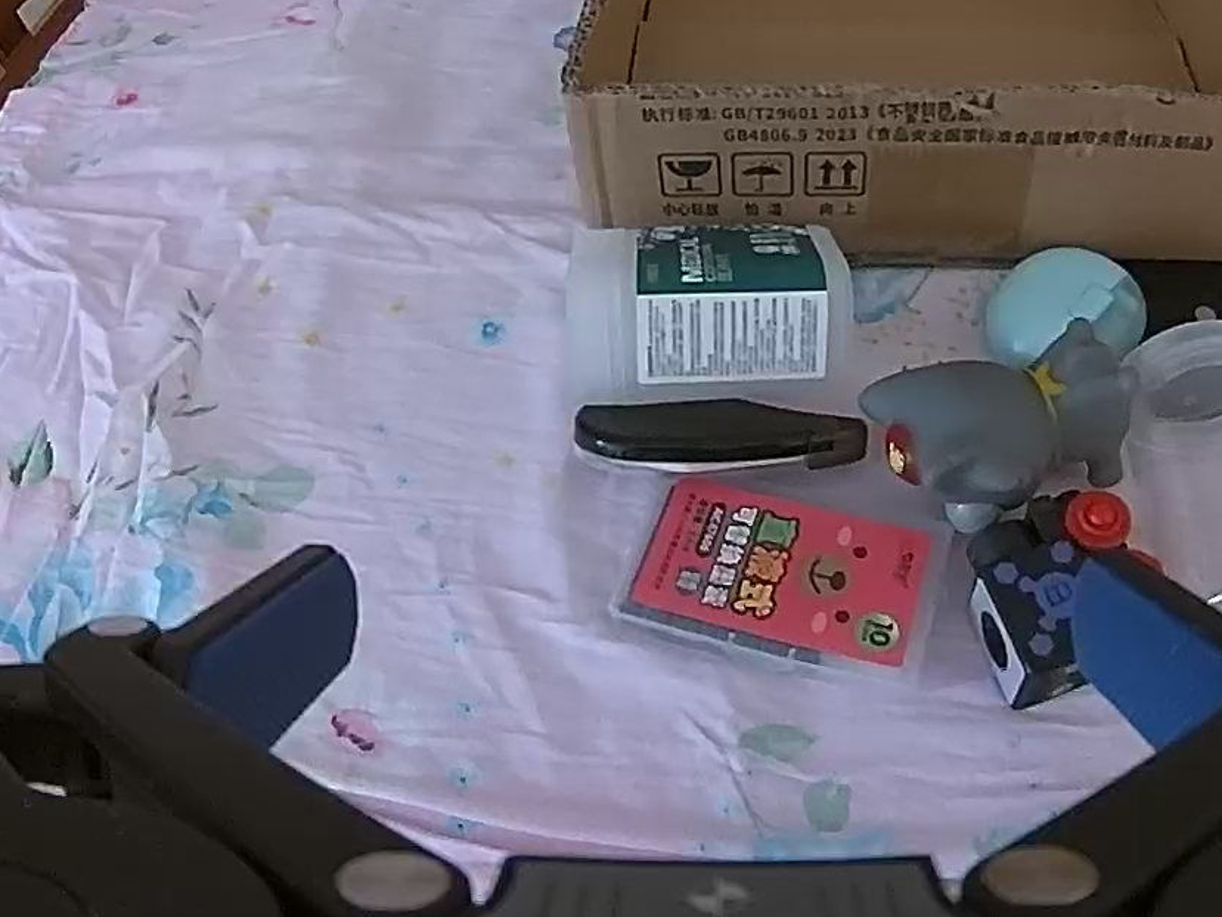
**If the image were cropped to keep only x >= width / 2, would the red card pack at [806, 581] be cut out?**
no

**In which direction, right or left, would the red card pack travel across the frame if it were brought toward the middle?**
left

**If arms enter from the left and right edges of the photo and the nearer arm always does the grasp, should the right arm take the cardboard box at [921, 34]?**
yes

